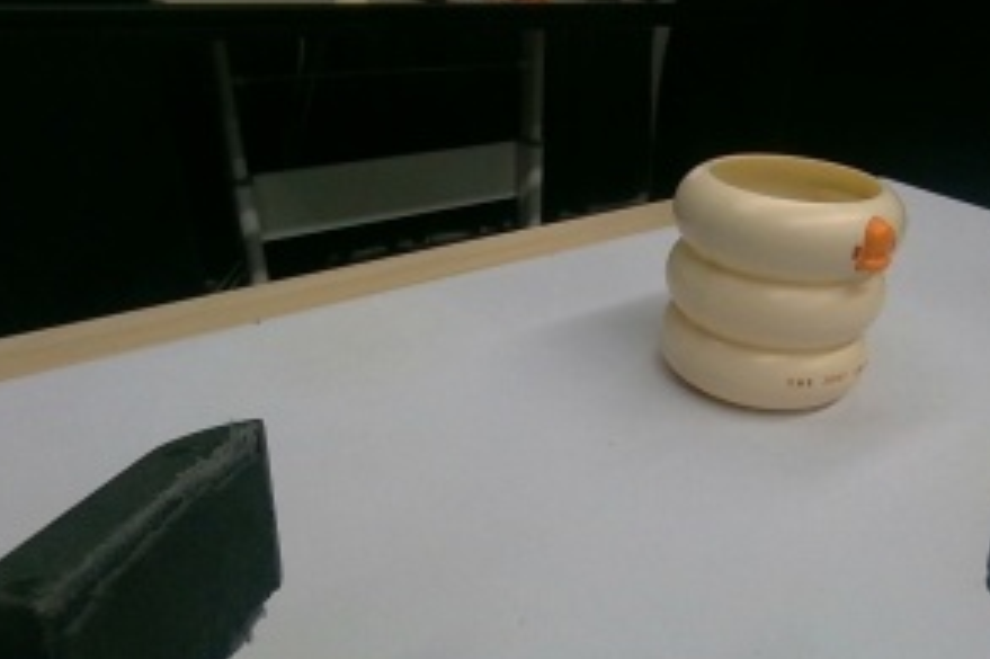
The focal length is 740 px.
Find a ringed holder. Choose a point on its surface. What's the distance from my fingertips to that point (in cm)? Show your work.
Where the fingertips would meet: pixel (630, 447), depth ≈ 11.4 cm
Ringed holder: pixel (782, 282), depth ≈ 31.0 cm
Forward = object depth - fingertip depth = 31.0 - 11.4 = 19.6 cm
Right of the fingertips ≈ 8.1 cm
Down from the fingertips ≈ -5.7 cm
Straight-line distance = √(forward² + right² + down²) = √(19.6² + 8.1² + (-5.7)²) = 22.0 cm
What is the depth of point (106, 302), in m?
1.372
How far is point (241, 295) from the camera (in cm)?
46.8
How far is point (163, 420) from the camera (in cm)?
32.0
